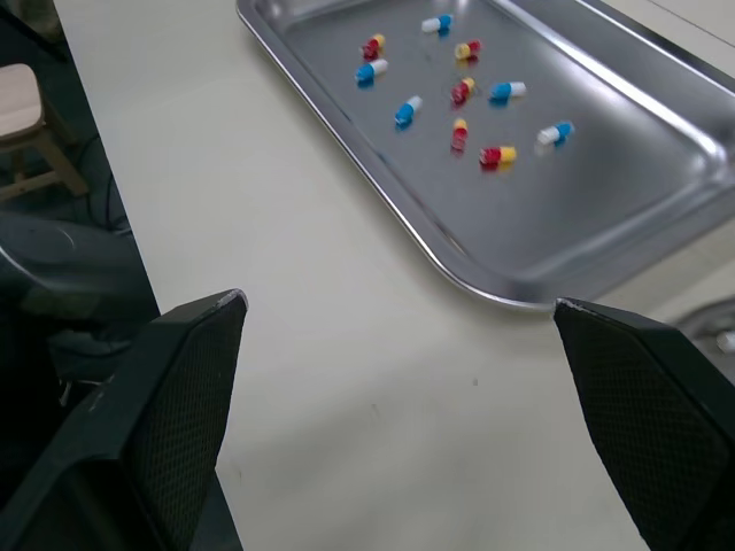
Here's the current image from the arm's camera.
Give the depth of the tray at column 562, row 230 relative to the camera.
(A) 22 centimetres
(B) 11 centimetres
(C) 6 centimetres
(D) 42 centimetres
-> (A)
What distance is the spot at pixel column 219, row 250 from the camera at?
(A) 22 centimetres
(B) 15 centimetres
-> (A)
I'd like the distance from the camera to the spot at pixel column 473, row 134.
(A) 41 centimetres
(B) 16 centimetres
(C) 26 centimetres
-> (C)
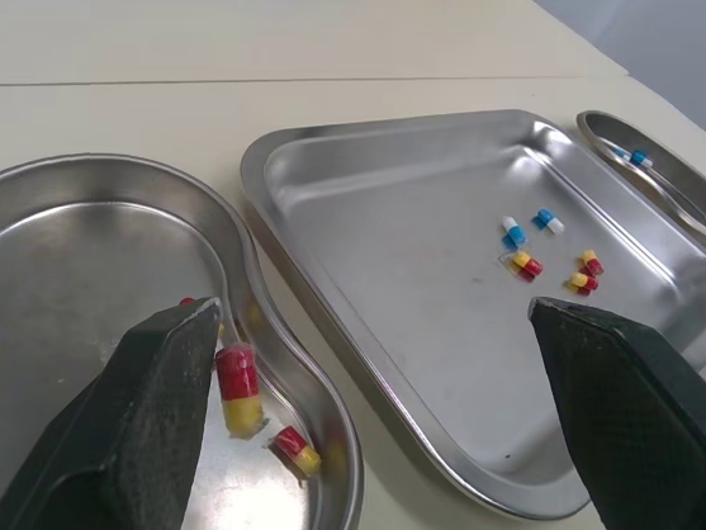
Give the depth of the spot at pixel column 469, row 119 relative to the camera.
(A) 35 centimetres
(B) 60 centimetres
-> (A)
What distance is the spot at pixel column 175, row 271 from the camera at?
(A) 196 centimetres
(B) 91 centimetres
(C) 42 centimetres
(D) 20 centimetres
-> (D)
I'd like the distance from the camera to the spot at pixel column 377, row 453.
(A) 6 centimetres
(B) 18 centimetres
(C) 11 centimetres
-> (B)
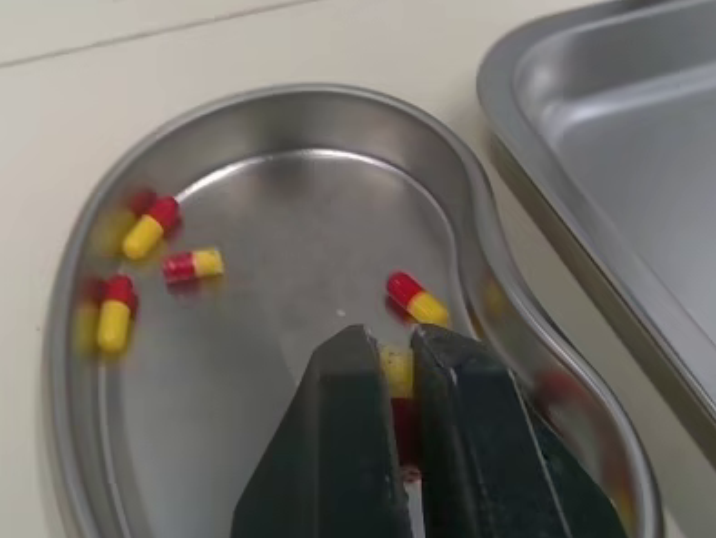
Give the depth of the red-yellow capsules at column 144, row 226 relative to the camera.
(A) 36 centimetres
(B) 20 centimetres
-> (B)
What distance is the spot at pixel column 426, row 286 from the camera at?
(A) 7 centimetres
(B) 19 centimetres
(C) 11 centimetres
-> (B)
I'd like the distance from the camera to the spot at pixel column 684, row 428.
(A) 17 centimetres
(B) 10 centimetres
(C) 6 centimetres
(D) 28 centimetres
-> (A)
